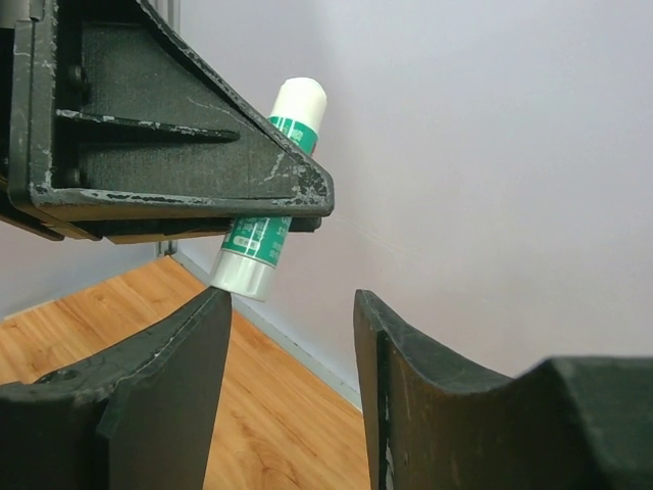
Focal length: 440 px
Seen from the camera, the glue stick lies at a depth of 5.3 inches.
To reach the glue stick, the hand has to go left.
